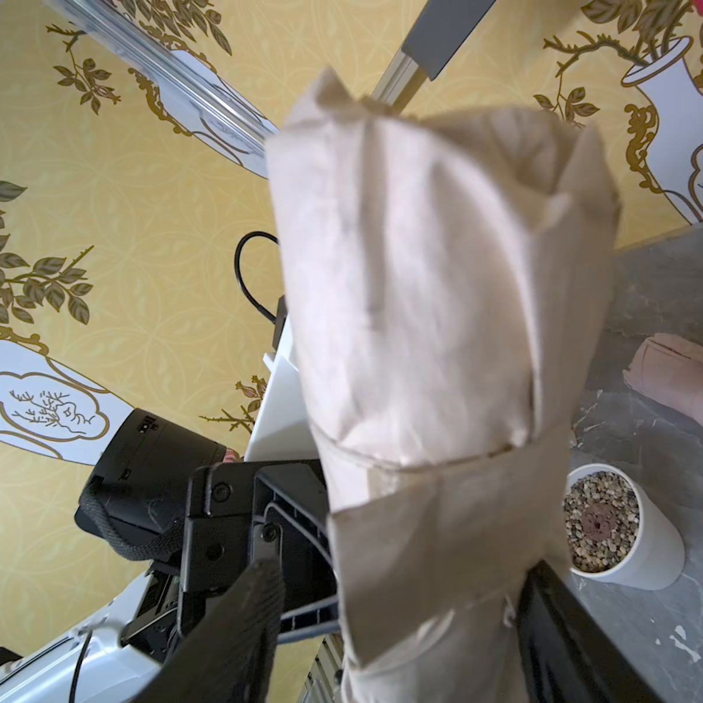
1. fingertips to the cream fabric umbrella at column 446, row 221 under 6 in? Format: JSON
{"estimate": true}
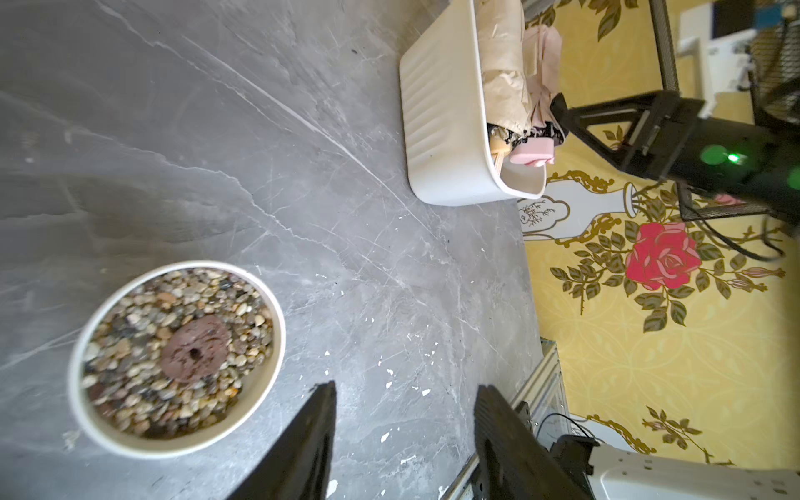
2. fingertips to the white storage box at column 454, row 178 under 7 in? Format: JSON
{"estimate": false}
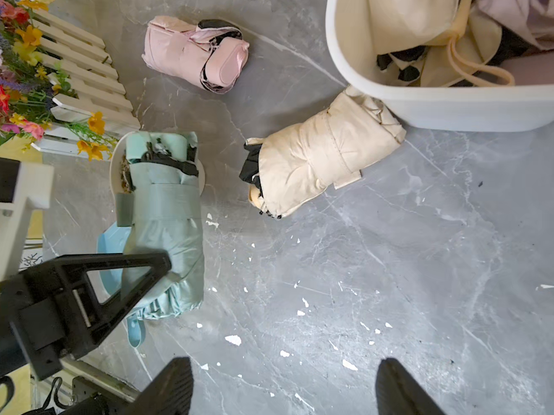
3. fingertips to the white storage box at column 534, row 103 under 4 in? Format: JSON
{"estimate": false}
